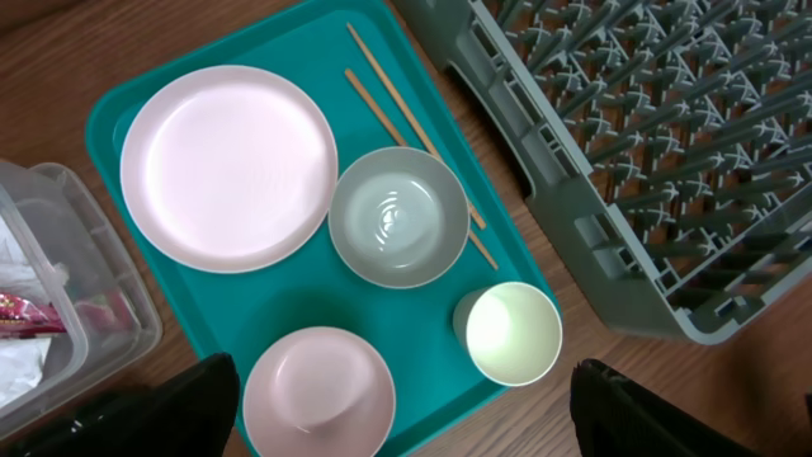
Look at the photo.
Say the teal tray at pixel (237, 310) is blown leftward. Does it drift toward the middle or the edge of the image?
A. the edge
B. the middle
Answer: A
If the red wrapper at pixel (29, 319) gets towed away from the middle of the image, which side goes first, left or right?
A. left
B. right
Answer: A
